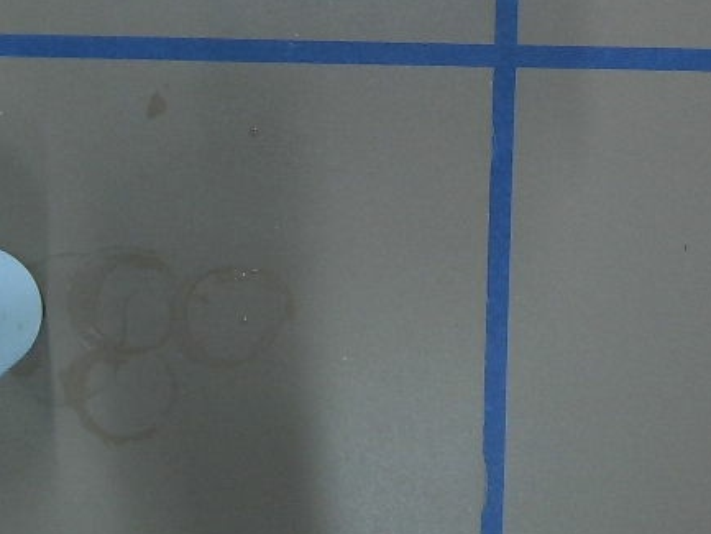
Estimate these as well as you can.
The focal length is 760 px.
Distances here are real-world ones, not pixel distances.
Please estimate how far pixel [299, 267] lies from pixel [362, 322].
3.8 cm
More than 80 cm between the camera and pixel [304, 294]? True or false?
false
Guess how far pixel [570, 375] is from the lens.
34.8 cm
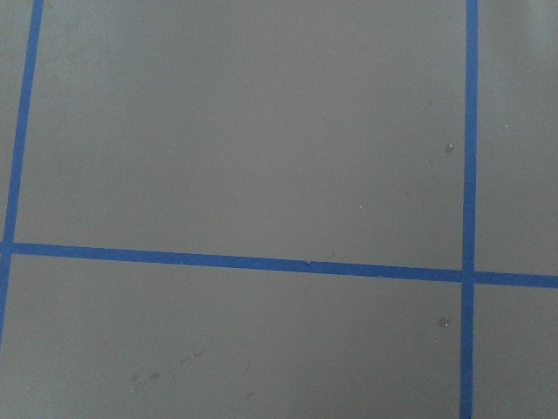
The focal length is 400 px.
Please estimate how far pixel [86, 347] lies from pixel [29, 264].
9.1 cm
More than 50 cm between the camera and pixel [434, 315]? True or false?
false
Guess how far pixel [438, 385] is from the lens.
33.0 cm
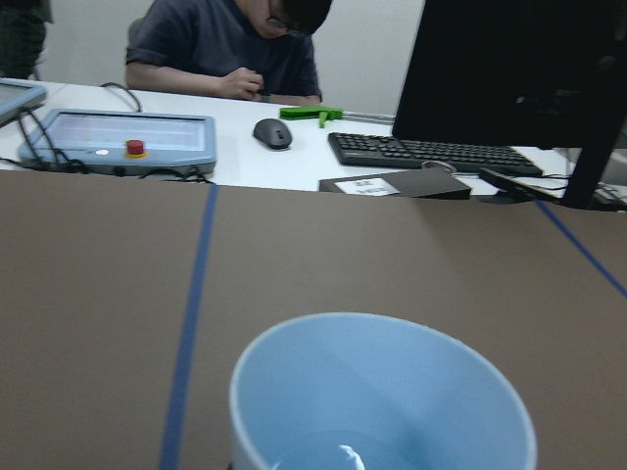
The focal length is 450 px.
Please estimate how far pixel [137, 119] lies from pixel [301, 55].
62.2 cm
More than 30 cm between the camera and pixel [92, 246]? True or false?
true
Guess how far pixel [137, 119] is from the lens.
85.2 cm
